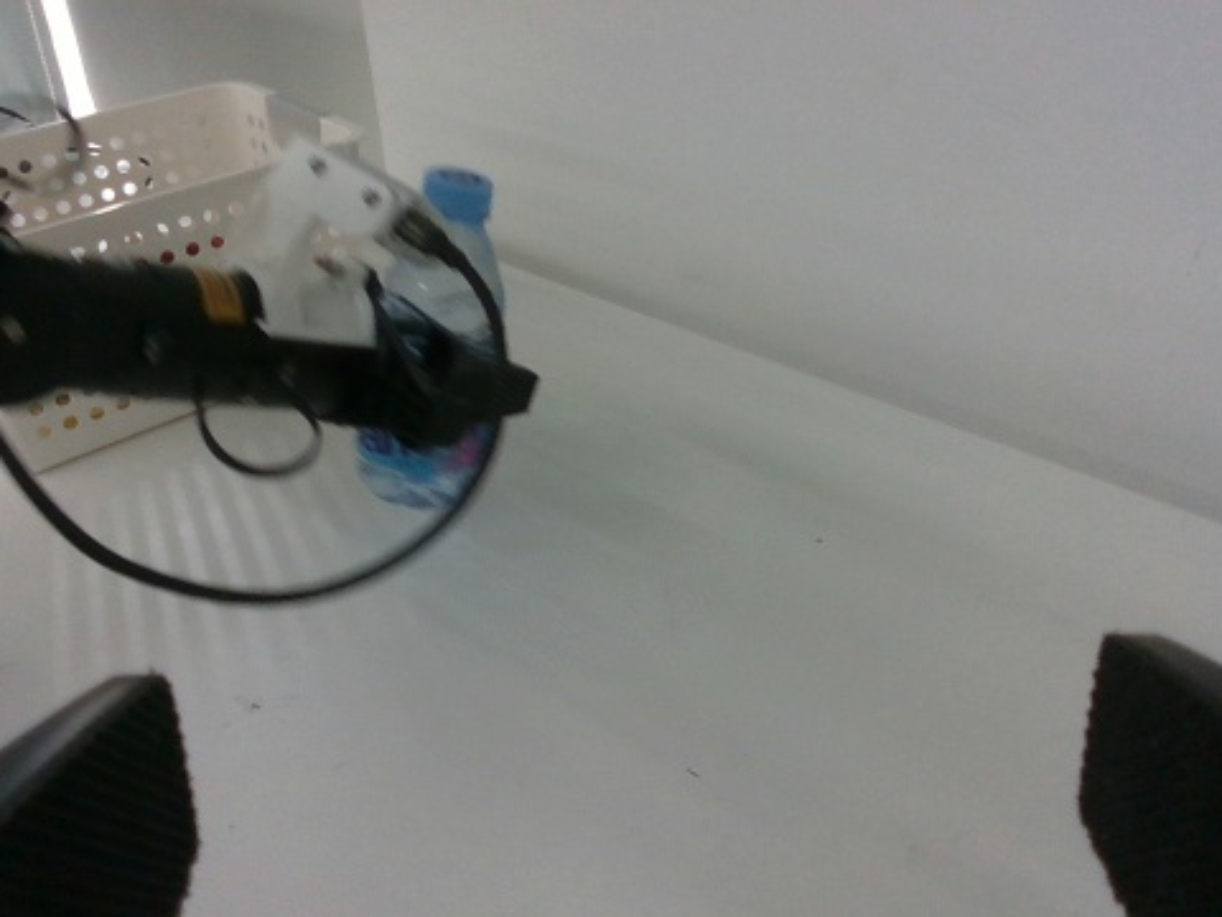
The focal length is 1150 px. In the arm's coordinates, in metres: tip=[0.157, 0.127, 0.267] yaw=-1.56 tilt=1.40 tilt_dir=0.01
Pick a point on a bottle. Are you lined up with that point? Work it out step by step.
Bottle: pixel (449, 217)
Going straight down, the gripper lands: below the picture
Gap right in the picture ≈ -0.071 m
Gap up in the picture ≈ 0.398 m
Picture right, in the arm's axes = (cos(yaw), sin(yaw)) = (cos(-1.56), sin(-1.56)) = (0.011, -1.000)
Picture up, in the arm's axes = (-sin(yaw), cos(yaw)) = (1.000, 0.011)
Move = gap right × picture right + gap up × picture up = -0.071 × (0.011, -1.000) + 0.398 × (1.000, 0.011) = (0.397, 0.075) m
Target = tip + move = (0.157, 0.127) + (0.397, 0.075) = (0.554, 0.202) m
Length of the move = √(0.397² + 0.075²) = 0.404 m
Lined up (within 0.02 m)? 0.404 ≥ 0.02, so no
